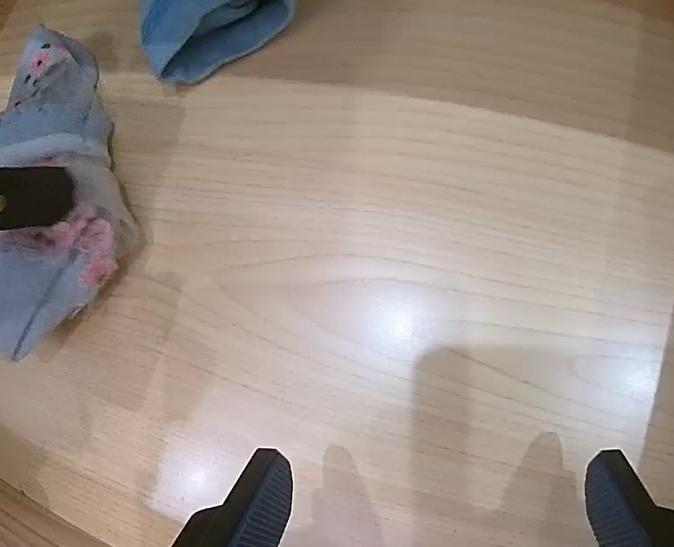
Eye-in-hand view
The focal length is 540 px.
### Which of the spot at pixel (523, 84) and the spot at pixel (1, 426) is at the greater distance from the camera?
The spot at pixel (1, 426) is further.

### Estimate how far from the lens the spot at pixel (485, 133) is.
Estimated at 17.6 cm.

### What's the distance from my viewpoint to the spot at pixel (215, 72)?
I'd estimate 21.1 cm.

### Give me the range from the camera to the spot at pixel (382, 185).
It's about 18.2 cm away.

